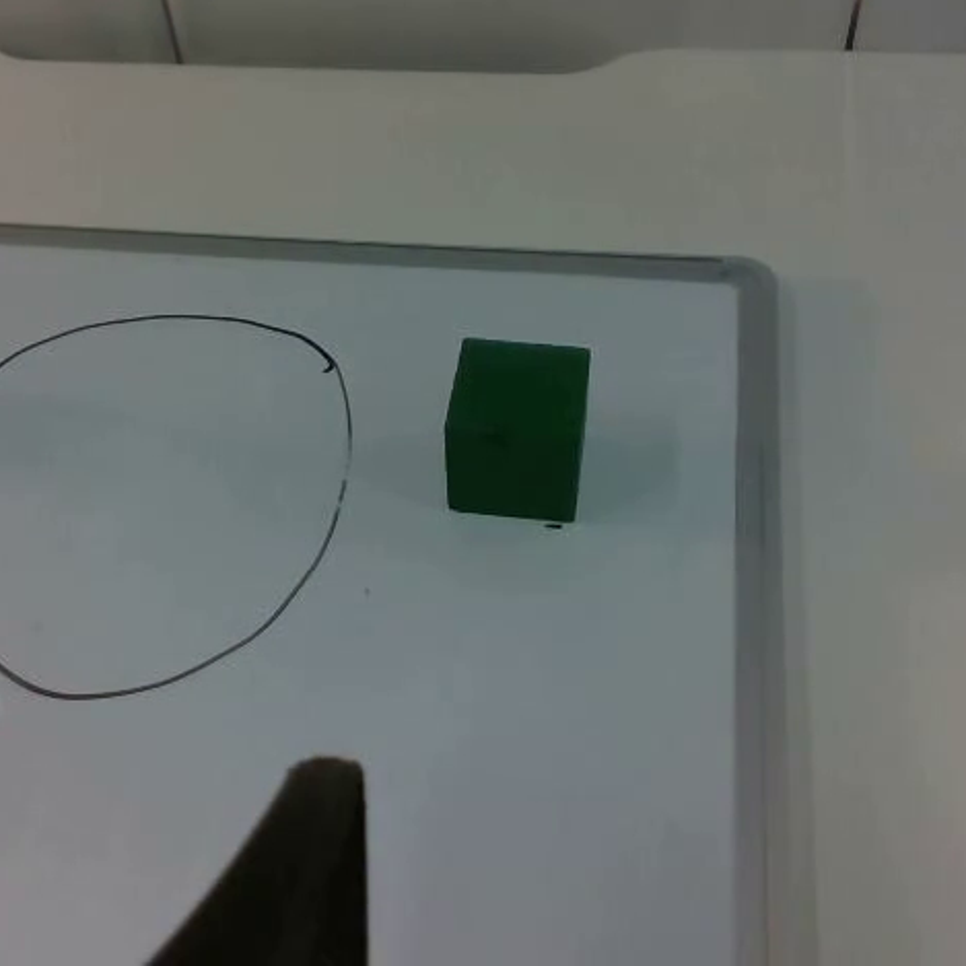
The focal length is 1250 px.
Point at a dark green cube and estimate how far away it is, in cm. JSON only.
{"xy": [513, 431], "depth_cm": 45.1}
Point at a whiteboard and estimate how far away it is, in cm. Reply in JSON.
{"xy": [540, 693], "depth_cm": 43.6}
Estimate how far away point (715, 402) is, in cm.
52.3
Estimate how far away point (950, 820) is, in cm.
39.6
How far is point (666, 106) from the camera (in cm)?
68.1
